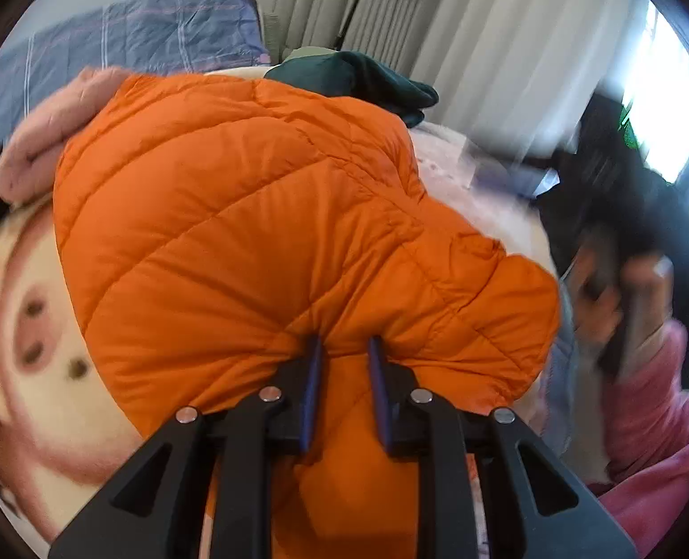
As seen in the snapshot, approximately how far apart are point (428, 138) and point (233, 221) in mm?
428

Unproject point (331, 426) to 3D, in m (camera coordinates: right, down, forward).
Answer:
(-0.004, 0.051, 0.085)

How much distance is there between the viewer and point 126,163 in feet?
0.295

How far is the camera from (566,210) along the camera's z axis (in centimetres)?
46.2

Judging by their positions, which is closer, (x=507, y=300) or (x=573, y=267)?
(x=507, y=300)

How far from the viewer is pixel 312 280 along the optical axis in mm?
110

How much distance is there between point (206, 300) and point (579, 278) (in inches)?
24.24

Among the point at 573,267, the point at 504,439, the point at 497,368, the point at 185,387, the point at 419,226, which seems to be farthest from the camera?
the point at 573,267

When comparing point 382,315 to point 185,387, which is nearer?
point 185,387

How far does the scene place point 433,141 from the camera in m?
0.411

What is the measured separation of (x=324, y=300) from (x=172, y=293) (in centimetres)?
5.9

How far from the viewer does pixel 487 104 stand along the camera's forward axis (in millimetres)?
801

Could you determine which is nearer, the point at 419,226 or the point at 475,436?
the point at 475,436

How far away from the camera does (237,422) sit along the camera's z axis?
0.062 m

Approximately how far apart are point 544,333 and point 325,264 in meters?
0.110

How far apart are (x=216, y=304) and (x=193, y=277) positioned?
13mm

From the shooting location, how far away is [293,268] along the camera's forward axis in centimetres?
10.7

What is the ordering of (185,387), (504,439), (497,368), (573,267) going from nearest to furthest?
(504,439), (185,387), (497,368), (573,267)

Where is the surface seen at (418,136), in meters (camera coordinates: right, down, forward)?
(0.126, -0.242, 0.407)

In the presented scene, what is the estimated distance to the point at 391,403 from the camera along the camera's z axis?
0.077 metres

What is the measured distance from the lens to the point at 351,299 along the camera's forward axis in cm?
11.4

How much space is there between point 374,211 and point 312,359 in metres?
0.071

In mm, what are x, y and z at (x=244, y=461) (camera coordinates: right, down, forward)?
(-23, 42, 51)
